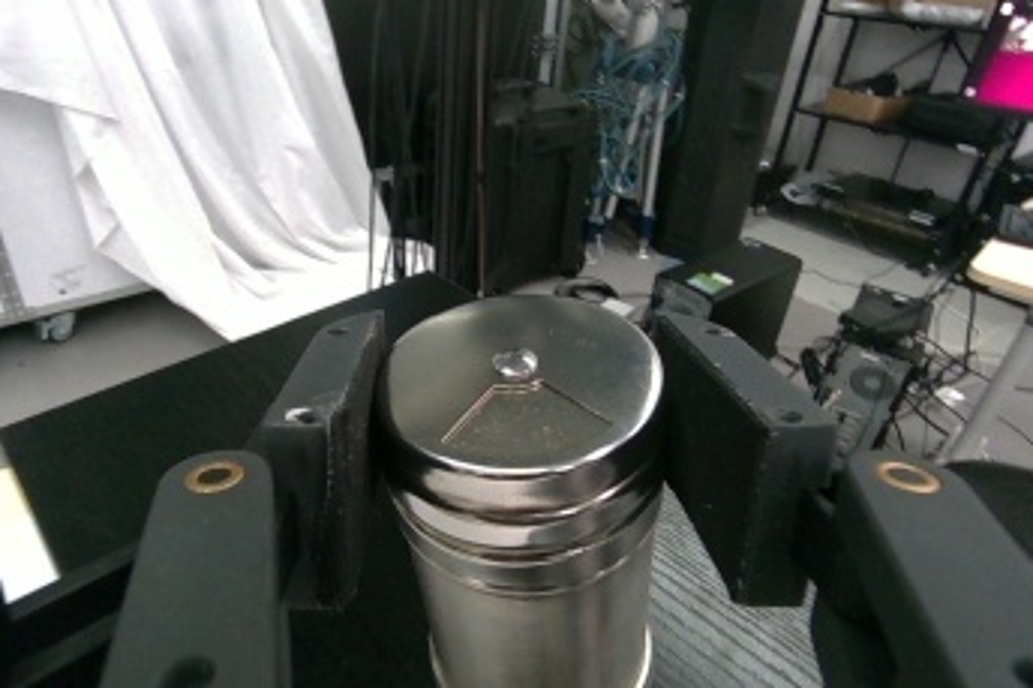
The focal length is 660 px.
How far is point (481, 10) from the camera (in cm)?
122.1
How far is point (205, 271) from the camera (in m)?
1.731
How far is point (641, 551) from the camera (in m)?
0.083
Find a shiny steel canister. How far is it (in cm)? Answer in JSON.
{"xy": [518, 380], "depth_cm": 8.4}
